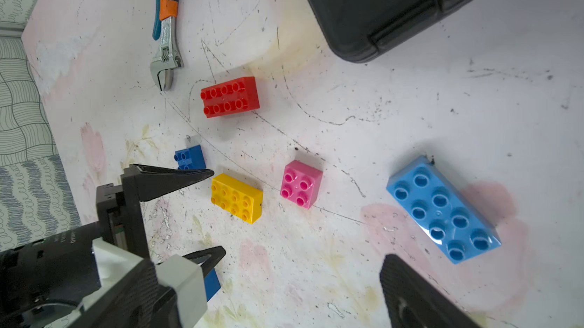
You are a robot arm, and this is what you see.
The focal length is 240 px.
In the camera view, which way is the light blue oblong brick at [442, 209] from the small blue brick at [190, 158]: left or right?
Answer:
right
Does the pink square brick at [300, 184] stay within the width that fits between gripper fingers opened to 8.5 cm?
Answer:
Yes
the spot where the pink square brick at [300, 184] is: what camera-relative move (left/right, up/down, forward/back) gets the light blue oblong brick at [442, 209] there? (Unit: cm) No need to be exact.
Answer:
9 left; 1 up; 6 forward
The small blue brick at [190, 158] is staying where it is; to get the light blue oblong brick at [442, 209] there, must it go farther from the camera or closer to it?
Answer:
farther
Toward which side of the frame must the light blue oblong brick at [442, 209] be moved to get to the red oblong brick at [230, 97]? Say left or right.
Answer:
left
